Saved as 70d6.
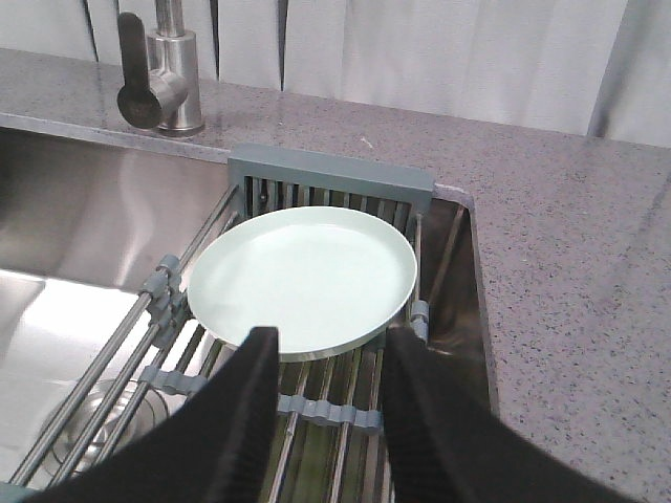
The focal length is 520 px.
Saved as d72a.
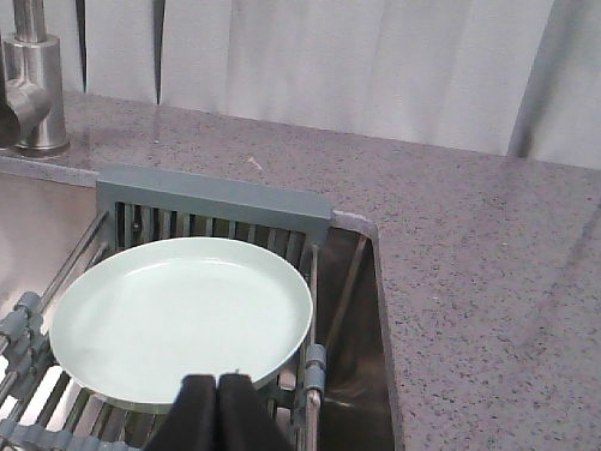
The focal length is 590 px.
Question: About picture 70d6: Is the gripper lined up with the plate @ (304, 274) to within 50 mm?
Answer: No

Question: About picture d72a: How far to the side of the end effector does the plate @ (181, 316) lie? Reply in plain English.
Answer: Just about 24 mm left.

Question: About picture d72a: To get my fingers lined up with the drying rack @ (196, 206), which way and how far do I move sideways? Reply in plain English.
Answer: Estimate: 14 mm left.

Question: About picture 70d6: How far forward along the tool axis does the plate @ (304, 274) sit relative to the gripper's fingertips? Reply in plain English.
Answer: 298 mm along the approach axis.

